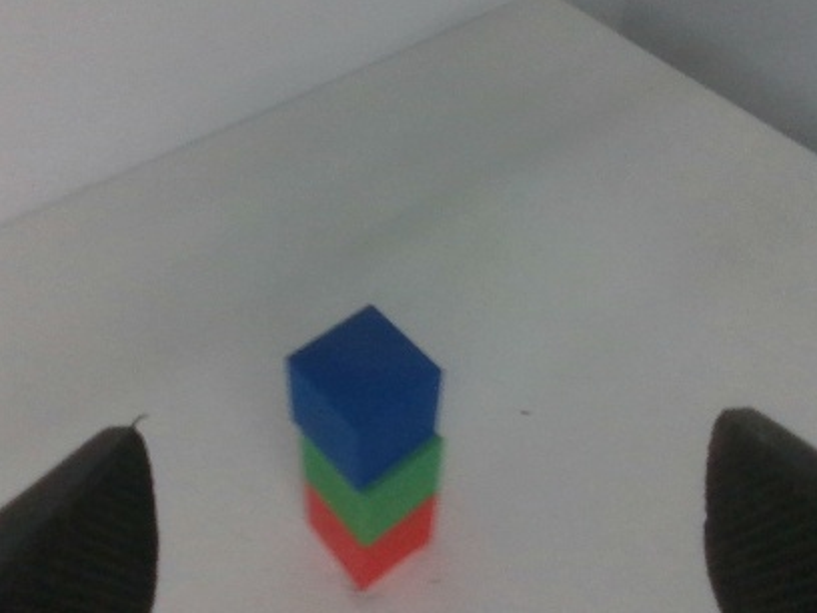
Question: Question for the scene: gripper goes 20 centimeters ahead in its facing direction — is the blue cube still beyond it? Yes or no?
Answer: Yes.

Question: What's the lateral misalignment of the blue cube relative to the jaws, in centimetres? Tell me briefly.
Answer: 2.0 centimeters to the left, approximately.

